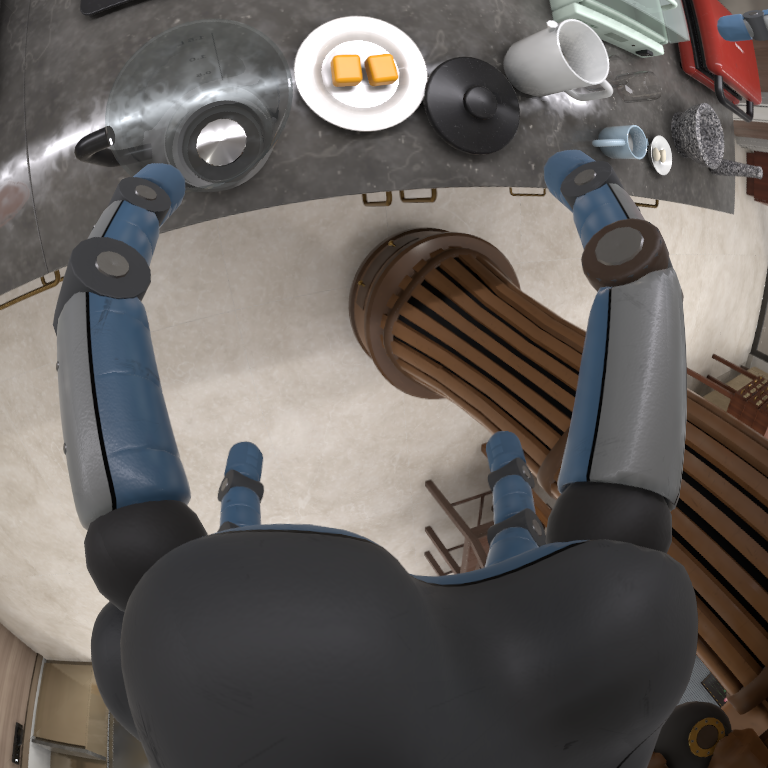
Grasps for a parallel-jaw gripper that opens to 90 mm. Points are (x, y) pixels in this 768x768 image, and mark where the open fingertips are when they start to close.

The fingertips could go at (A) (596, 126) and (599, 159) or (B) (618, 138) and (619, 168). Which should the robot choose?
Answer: A

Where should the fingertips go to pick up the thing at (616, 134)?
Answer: [[598, 129], [626, 163]]

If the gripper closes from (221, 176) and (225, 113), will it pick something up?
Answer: Yes

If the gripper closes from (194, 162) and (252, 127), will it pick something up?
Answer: Yes

